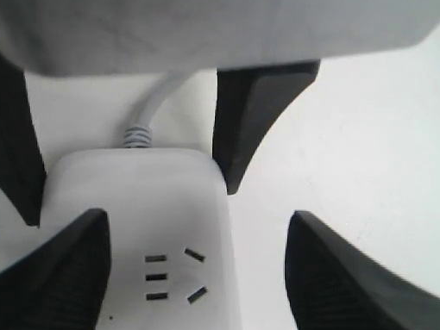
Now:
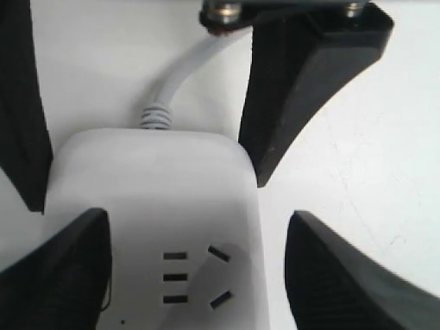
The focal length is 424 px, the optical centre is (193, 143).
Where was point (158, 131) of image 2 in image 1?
[139, 149]
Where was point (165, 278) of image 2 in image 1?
[147, 278]
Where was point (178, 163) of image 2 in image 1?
[156, 177]
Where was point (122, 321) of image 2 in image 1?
[111, 317]
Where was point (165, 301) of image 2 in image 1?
[148, 298]
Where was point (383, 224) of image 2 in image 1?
[347, 223]
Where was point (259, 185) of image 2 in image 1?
[229, 193]
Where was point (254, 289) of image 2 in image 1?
[226, 284]
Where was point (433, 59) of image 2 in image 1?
[389, 71]
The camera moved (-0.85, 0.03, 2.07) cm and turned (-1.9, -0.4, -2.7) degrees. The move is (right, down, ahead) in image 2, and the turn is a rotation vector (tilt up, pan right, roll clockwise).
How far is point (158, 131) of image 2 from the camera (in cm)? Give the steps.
Match in image 1: (139, 149)
Lens distortion: small
With the camera's turn undone = (139, 149) rotated by (1.9, 0.4, 2.7) degrees = (142, 132)
Parallax in x = 142 - 158 = -16 px
Pixels from centre = 142 - 193 = -51 px
Depth = (focal length * move right - pixels from centre * move ahead) / parallax = (424 * (-0.85) - (-51) * 2.07) / (-16) = (-360.4 - (-105.57)) / (-16) = -254.83 / (-16) = 15.9 cm
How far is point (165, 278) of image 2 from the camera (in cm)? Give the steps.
Match in image 1: (147, 278)
Lens distortion: small
With the camera's turn undone = (147, 278) rotated by (1.9, 0.4, 2.7) degrees = (145, 260)
Parallax in x = 145 - 165 = -20 px
Pixels from centre = 145 - 193 = -48 px
Depth = (focal length * move right - pixels from centre * move ahead) / parallax = (424 * (-0.85) - (-48) * 2.07) / (-20) = (-360.4 - (-99.36)) / (-20) = -261.04 / (-20) = 13.1 cm
